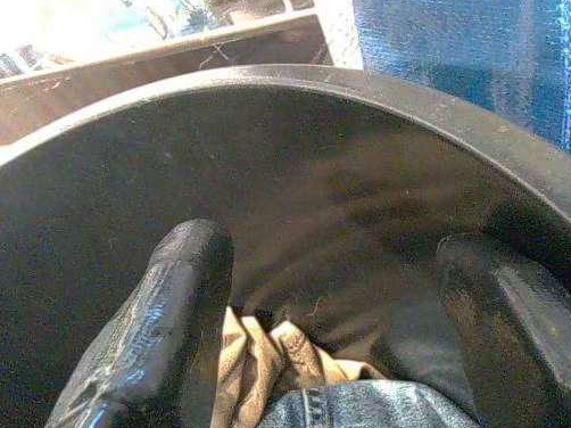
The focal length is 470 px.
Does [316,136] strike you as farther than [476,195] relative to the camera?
Yes

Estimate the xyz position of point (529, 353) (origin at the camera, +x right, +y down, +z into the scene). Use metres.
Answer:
(0.036, 0.020, 0.067)

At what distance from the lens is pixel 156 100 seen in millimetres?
161

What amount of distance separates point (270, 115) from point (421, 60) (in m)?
0.12

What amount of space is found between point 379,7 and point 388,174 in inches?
5.26

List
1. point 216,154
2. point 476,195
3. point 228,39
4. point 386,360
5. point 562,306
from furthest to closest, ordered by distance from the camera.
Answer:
point 228,39
point 386,360
point 216,154
point 476,195
point 562,306

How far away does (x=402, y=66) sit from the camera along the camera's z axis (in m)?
0.24

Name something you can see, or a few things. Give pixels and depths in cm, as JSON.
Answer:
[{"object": "tan cloth", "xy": [256, 361], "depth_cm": 28.1}]

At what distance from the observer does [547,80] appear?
0.608 feet

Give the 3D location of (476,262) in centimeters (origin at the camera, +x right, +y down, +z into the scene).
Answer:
(3.6, 0.9, 8.8)

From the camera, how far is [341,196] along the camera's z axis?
166mm

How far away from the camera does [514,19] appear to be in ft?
0.57

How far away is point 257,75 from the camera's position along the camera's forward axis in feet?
0.45

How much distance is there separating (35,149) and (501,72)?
19.7 cm

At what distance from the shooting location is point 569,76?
0.18 meters

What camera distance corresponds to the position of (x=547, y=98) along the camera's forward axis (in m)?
0.19

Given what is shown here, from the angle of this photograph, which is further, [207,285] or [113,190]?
[113,190]

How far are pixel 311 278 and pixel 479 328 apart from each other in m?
0.16
